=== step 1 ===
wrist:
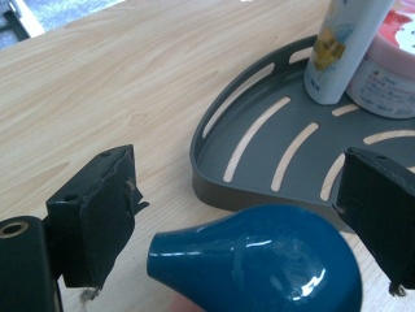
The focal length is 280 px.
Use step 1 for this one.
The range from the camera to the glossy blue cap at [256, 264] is 6.2cm.
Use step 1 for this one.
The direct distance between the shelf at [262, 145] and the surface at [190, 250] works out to 20.1cm.
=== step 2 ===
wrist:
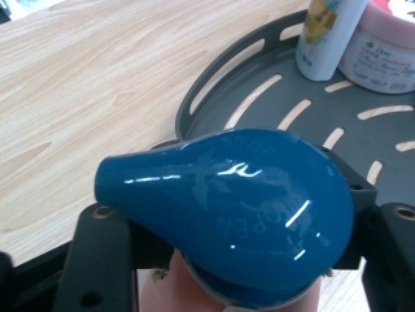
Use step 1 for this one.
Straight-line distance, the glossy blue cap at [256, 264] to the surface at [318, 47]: 24.3cm.
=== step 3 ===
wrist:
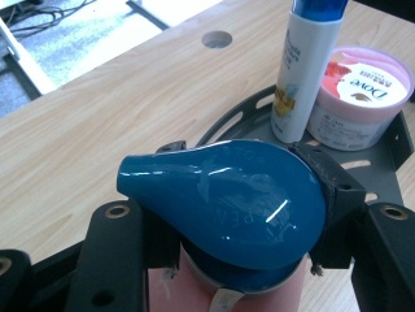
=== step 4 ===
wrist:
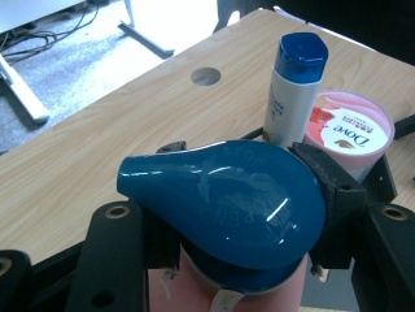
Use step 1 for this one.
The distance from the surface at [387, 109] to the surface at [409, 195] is 23.2cm.
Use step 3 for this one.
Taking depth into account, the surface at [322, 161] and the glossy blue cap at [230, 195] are 3.7cm apart.
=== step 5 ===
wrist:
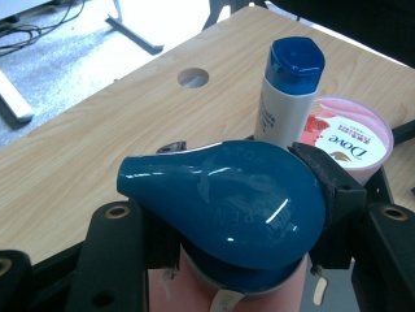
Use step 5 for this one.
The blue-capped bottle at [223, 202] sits 7.2cm from the camera.
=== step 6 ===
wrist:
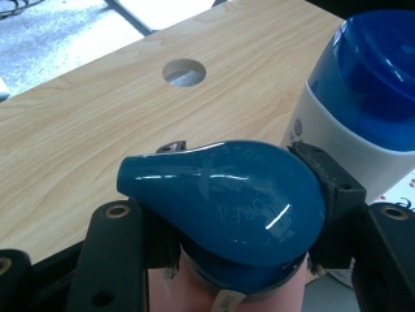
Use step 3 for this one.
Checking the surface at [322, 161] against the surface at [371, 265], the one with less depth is the surface at [371, 265].
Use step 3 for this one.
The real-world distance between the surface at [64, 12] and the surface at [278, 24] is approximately 174.7cm.
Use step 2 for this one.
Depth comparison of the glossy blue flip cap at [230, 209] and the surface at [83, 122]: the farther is the surface at [83, 122].
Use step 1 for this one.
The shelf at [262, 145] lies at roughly 25.6cm from the camera.
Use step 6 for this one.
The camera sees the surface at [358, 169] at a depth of 7.9cm.
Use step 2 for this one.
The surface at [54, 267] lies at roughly 6.9cm from the camera.
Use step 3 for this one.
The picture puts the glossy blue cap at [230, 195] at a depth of 7.3cm.
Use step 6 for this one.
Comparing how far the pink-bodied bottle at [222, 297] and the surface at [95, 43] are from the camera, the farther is the surface at [95, 43].
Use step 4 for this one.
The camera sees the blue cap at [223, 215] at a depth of 7.1cm.
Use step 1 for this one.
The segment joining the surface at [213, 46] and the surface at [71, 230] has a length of 30.8cm.
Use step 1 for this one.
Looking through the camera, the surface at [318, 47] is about 25.2cm away.
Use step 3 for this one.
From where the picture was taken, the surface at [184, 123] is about 35.4cm away.
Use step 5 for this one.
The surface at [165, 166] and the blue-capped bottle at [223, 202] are 1.9cm apart.
